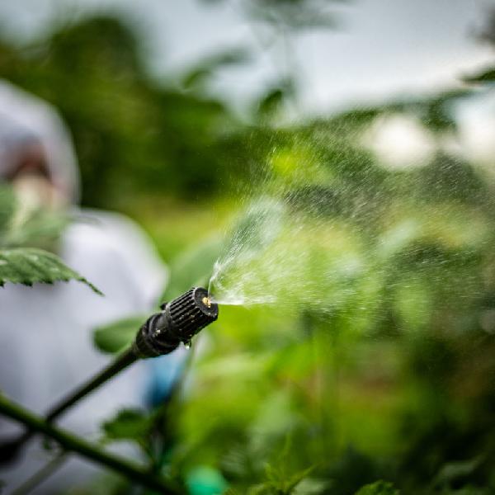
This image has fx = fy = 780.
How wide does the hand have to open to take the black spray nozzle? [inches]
around 1.0 inches
